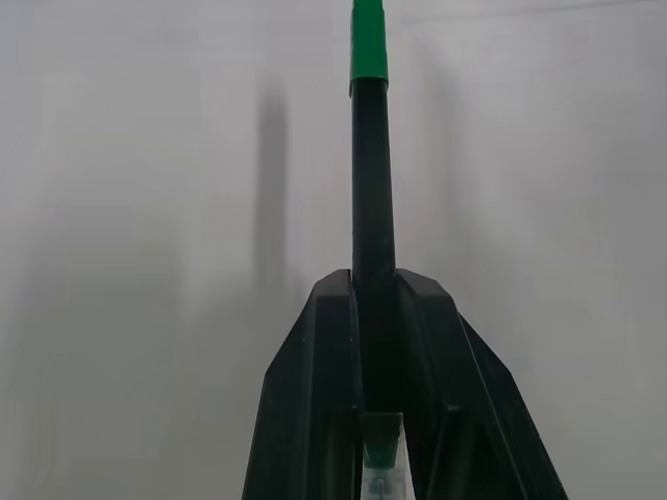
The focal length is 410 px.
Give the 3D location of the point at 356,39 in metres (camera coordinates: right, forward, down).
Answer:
(0.006, 0.107, -0.056)

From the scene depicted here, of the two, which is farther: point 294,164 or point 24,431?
point 294,164

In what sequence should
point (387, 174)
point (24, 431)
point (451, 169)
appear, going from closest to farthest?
point (387, 174)
point (24, 431)
point (451, 169)

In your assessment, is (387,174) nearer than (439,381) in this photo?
No

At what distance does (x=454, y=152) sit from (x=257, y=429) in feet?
0.505

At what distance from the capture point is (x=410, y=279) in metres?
0.084

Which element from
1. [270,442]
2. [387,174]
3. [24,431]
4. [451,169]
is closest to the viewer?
[270,442]

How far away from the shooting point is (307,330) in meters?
0.071

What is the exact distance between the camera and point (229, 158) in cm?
18.2

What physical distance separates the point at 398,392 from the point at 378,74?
76 millimetres

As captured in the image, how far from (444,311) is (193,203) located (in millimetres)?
132

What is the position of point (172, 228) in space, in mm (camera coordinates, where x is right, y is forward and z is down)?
(-66, 169, -9)

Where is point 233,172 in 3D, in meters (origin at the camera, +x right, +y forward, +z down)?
(-0.043, 0.179, -0.035)

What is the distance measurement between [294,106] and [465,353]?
15.9 cm

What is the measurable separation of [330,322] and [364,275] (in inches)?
0.75

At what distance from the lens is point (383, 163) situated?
95mm

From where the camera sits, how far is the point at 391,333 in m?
0.080

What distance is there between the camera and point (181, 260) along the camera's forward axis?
0.532 ft

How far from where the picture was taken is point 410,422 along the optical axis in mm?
71

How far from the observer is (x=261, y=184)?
0.578 ft

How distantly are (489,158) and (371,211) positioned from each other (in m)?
0.110

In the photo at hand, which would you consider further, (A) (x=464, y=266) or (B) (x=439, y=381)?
(A) (x=464, y=266)

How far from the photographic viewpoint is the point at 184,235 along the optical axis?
0.548 ft
